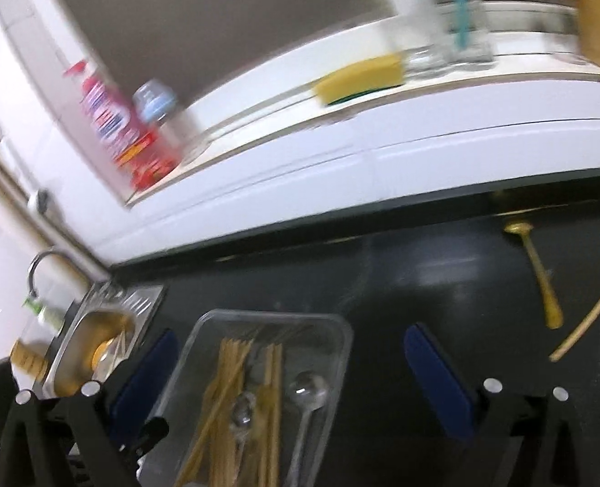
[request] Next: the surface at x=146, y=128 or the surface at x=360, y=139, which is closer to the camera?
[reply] the surface at x=360, y=139
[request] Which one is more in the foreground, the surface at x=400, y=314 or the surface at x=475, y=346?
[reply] the surface at x=475, y=346
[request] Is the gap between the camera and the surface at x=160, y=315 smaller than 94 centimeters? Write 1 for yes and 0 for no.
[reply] 1
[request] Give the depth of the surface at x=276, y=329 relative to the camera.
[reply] around 28.0 centimeters
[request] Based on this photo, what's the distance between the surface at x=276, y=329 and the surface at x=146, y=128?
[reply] around 36.8 centimeters
